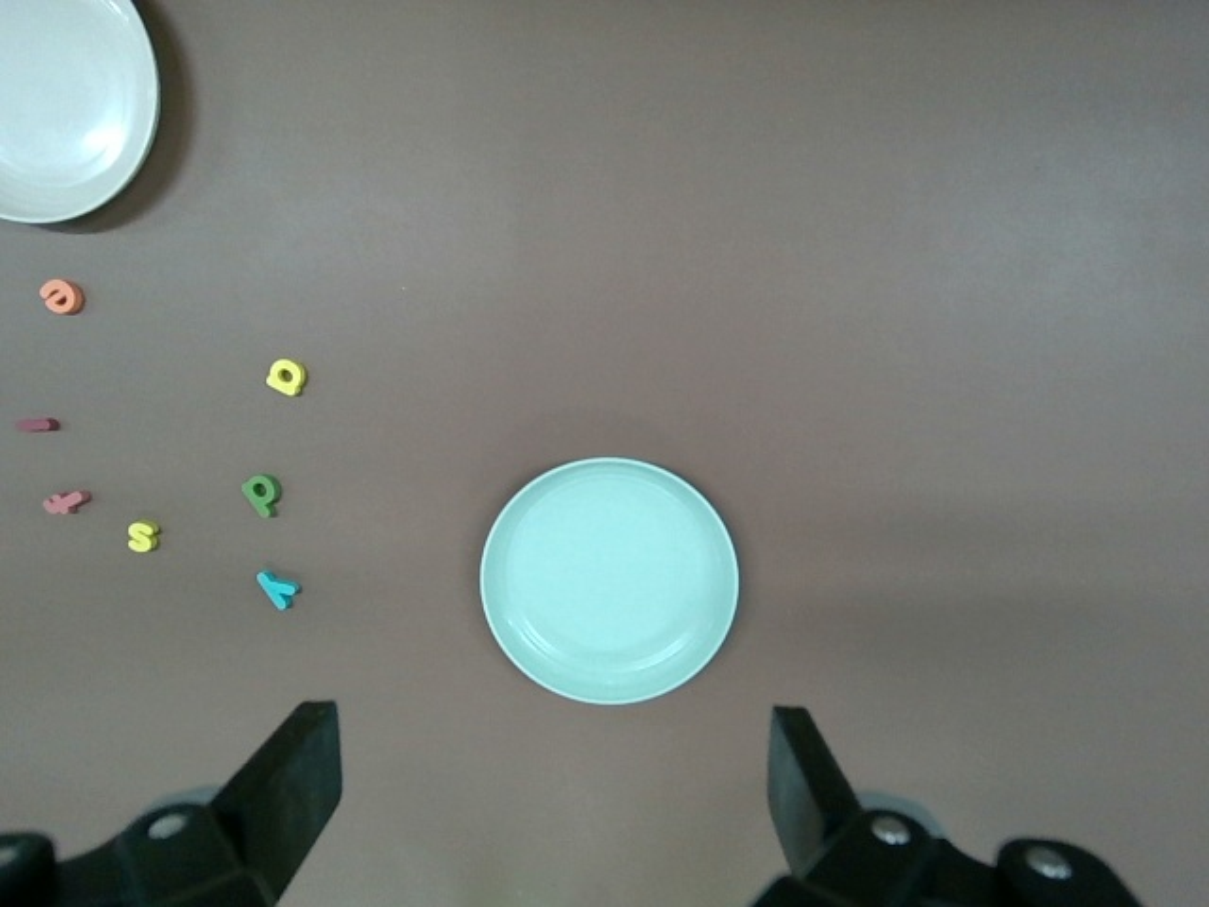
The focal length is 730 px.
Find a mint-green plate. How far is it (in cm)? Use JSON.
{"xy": [611, 567], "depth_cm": 58.2}
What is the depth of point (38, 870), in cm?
9.7
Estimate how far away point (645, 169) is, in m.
0.535
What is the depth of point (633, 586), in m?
0.584
